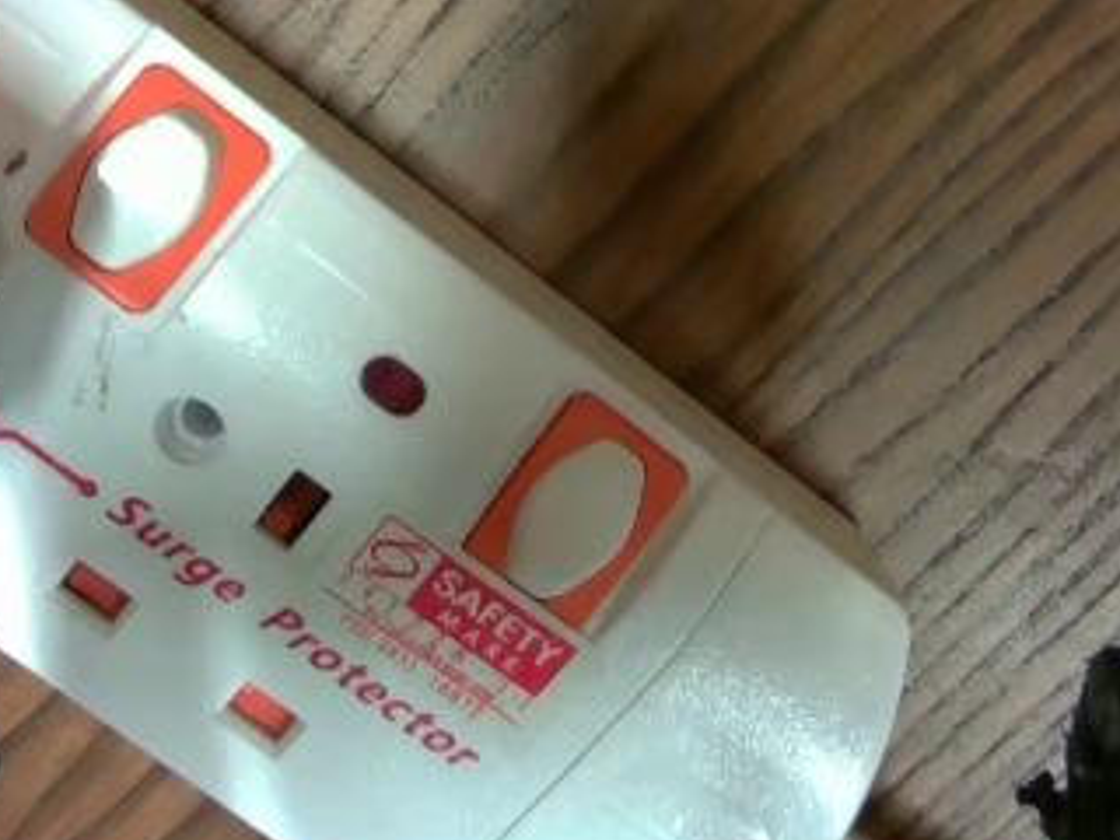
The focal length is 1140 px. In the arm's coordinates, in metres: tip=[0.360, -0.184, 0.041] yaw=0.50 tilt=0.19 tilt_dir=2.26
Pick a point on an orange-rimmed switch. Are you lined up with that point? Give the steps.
Orange-rimmed switch: at (579, 512)
Spot straight below the gripper: (533, 567)
Gap right in the picture ≈ 0.006 m
Gap up in the picture ≈ 0.006 m
Picture right, in the arm's axes = (cos(yaw), sin(yaw)) = (cos(0.50), sin(0.50)) = (0.878, 0.479)
Picture up, in the arm's axes = (-sin(yaw), cos(yaw)) = (-0.479, 0.878)
Move = gap right × picture right + gap up × picture up = 0.006 × (0.878, 0.479) + 0.006 × (-0.479, 0.878) = (0.002, 0.008) m
New position = tip + move = (0.360, -0.184) + (0.002, 0.008) = (0.362, -0.176) m
Length of the move = √(0.002² + 0.008²) = 0.008 m
Lined up (within 0.02 m)? 0.008 < 0.02, so yes
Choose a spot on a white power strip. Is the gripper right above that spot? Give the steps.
White power strip: at (344, 519)
Spot straight below the gripper: (533, 567)
Gap right in the picture ≈ -0.019 m
Gap up in the picture ≈ 0.005 m
Picture right, in the arm's axes = (cos(yaw), sin(yaw)) = (cos(0.50), sin(0.50)) = (0.878, 0.479)
Picture up, in the arm's axes = (-sin(yaw), cos(yaw)) = (-0.479, 0.878)
Move = gap right × picture right + gap up × picture up = -0.019 × (0.878, 0.479) + 0.005 × (-0.479, 0.878) = (-0.019, -0.005) m
New position = tip + move = (0.360, -0.184) + (-0.019, -0.005) = (0.341, -0.189) m
Length of the move = √((-0.019)² + (-0.005)²) = 0.01965 m
Lined up (within 0.02 m)? 0.01965 < 0.02, so yes
